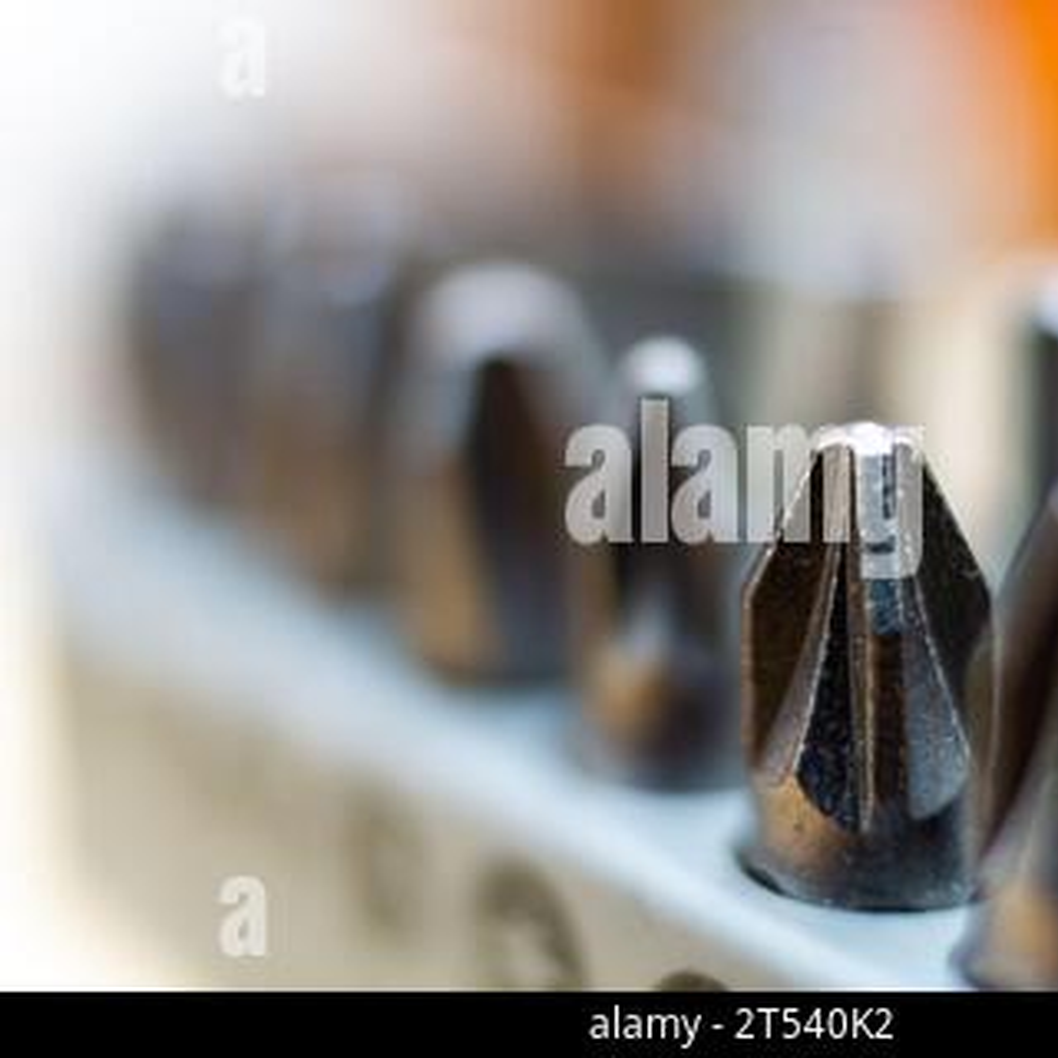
Q: Depth estimate for the bit holder rack, please. (in m)
A: 0.100 m
